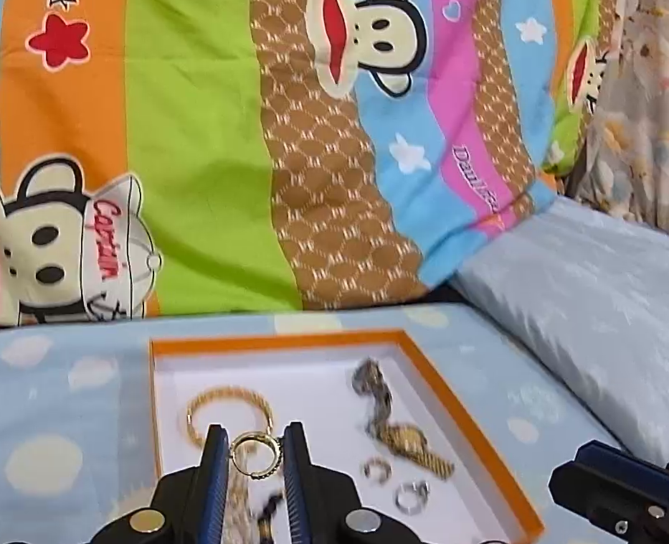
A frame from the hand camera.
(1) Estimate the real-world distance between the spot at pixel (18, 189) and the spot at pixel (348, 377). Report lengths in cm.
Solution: Approximately 33.3 centimeters.
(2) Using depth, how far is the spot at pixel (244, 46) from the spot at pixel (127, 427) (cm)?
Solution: Approximately 41.7 centimeters.
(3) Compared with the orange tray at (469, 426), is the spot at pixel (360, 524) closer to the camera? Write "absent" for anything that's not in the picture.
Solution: Yes.
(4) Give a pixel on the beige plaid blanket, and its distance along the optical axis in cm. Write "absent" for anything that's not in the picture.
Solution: absent
